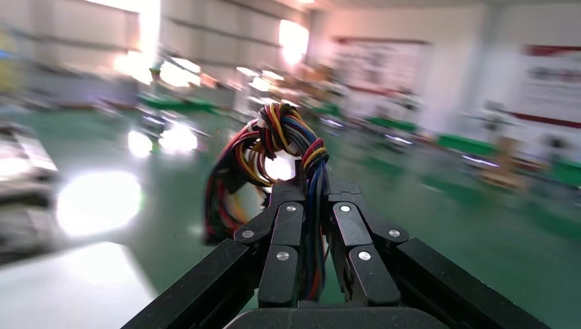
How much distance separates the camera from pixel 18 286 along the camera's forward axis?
767mm

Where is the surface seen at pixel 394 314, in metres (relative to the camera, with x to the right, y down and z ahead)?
(0.022, 0.032, 0.064)

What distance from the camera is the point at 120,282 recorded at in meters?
0.831

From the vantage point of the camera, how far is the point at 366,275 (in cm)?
8.1

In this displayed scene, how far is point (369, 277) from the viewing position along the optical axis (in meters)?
0.081

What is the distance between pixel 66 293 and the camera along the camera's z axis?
2.521 feet

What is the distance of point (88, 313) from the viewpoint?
72.4 centimetres

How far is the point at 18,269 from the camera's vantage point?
819 mm

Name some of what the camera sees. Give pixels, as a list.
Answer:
- wires (274,147)

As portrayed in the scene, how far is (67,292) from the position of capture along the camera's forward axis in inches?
30.38
